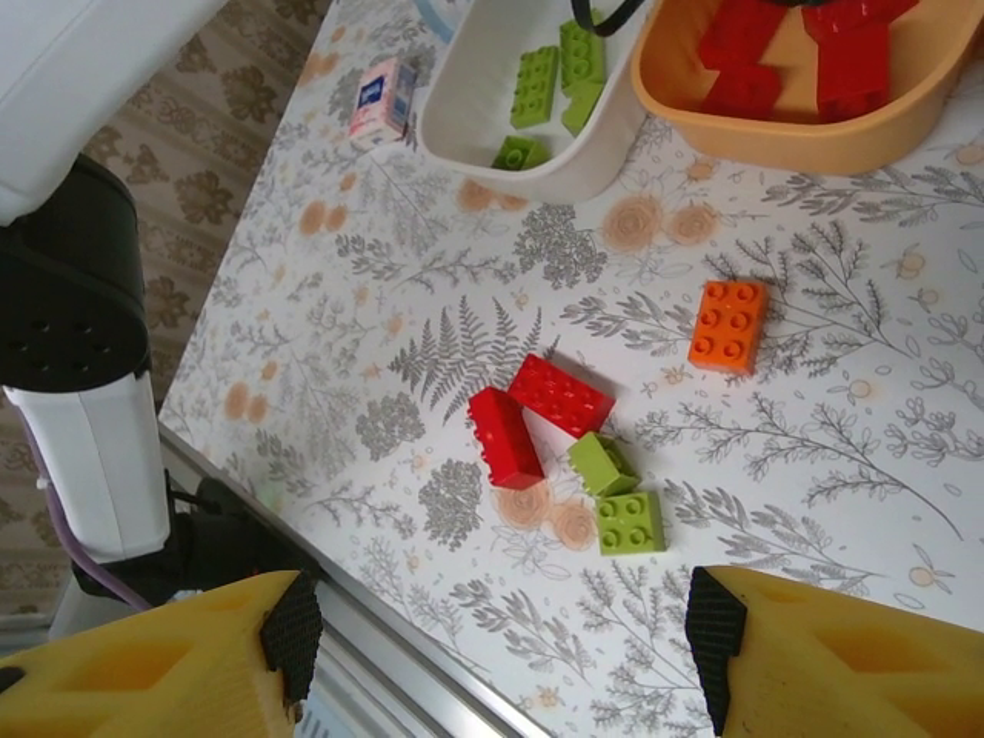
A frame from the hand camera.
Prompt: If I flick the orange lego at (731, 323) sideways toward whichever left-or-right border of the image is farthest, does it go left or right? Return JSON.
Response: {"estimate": "left"}

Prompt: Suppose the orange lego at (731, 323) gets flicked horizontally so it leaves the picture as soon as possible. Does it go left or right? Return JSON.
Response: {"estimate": "right"}

